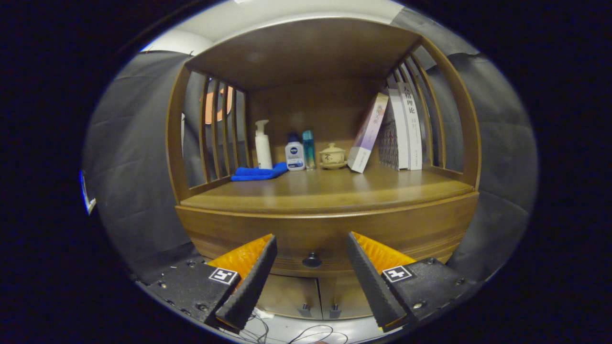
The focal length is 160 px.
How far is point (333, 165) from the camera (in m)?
0.439
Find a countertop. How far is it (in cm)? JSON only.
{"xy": [330, 191], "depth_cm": 24.5}
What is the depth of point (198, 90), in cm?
76.3
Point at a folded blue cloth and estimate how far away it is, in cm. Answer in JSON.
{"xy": [258, 173], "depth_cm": 40.4}
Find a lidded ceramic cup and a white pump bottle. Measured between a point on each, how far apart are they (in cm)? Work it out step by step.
Lidded ceramic cup: pixel (332, 156), depth ≈ 43.3 cm
White pump bottle: pixel (262, 146), depth ≈ 46.0 cm
Gap in the image plane ≈ 21.4 cm
Depth gap = 46.0 − 43.3 = 2.7 cm
Straight-line distance = √(gap in the image plane² + depth gap²) = √(21.4² + 2.7²) = 21.6 cm
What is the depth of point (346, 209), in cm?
17.6
